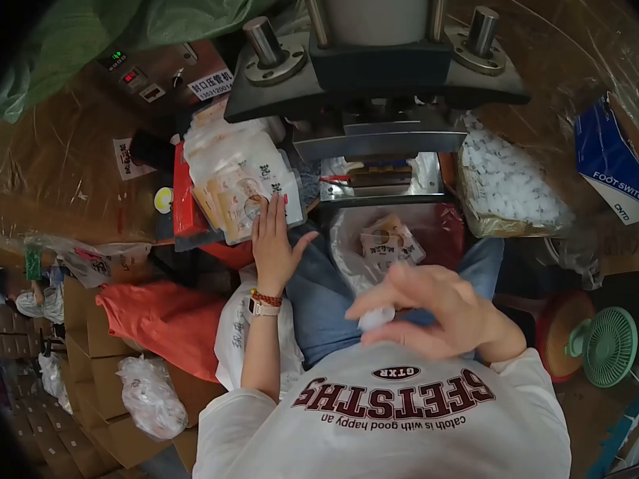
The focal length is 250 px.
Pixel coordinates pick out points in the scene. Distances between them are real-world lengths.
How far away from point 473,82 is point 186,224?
49.9cm

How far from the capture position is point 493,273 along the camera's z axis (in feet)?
1.619

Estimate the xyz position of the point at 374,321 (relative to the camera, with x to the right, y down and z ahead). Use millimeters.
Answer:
(36, 54, 153)

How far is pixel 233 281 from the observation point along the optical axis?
121.8cm

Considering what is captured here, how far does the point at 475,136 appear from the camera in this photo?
0.337m

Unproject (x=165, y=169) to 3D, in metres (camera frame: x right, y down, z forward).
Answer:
(-0.423, -0.192, 0.559)

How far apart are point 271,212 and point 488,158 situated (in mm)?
398

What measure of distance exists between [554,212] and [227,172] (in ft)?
1.947

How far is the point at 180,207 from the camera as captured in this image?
0.452 m

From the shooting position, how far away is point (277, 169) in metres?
0.444

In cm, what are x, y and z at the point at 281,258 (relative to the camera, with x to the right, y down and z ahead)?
(-6.5, 3.3, 41.8)

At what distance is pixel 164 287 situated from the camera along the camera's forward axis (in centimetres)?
55.9

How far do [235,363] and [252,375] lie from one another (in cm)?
16.1

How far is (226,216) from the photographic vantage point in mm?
456

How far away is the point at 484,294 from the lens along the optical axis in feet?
1.569

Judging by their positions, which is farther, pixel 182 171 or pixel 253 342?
pixel 182 171

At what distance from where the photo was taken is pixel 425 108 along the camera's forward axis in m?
0.238

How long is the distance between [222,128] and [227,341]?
0.465 m

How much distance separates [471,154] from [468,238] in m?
0.289

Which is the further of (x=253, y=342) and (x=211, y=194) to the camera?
(x=211, y=194)
